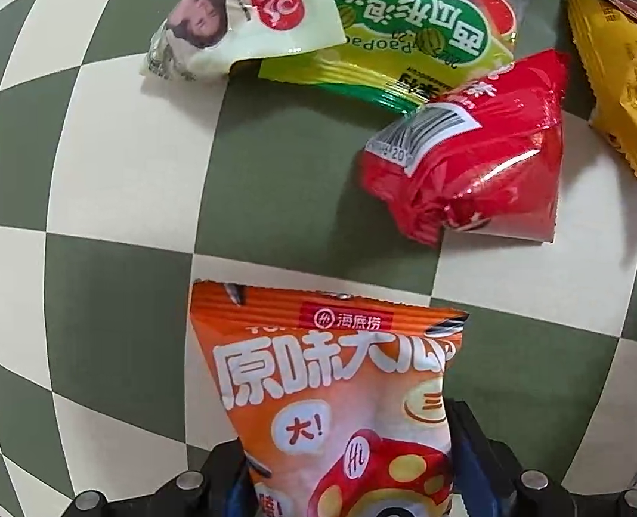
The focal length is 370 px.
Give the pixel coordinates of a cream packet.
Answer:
(249, 26)

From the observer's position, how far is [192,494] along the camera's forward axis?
0.221 feet

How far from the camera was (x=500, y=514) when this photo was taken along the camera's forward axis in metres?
0.058

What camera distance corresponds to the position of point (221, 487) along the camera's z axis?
0.237 ft

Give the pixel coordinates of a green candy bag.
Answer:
[416,8]

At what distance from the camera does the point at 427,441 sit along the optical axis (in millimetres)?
82

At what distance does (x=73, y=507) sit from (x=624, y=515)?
0.130 meters

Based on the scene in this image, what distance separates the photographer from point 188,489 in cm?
6.9

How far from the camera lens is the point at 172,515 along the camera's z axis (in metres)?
0.059

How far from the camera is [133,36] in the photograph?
136 millimetres

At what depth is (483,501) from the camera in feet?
0.214

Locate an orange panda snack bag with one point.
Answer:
[339,421]

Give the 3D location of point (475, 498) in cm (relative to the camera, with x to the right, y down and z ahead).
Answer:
(3.7, 5.8, 6.9)

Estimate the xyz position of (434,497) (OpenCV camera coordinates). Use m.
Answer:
(0.031, 0.064, 0.080)

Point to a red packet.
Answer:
[470, 163]
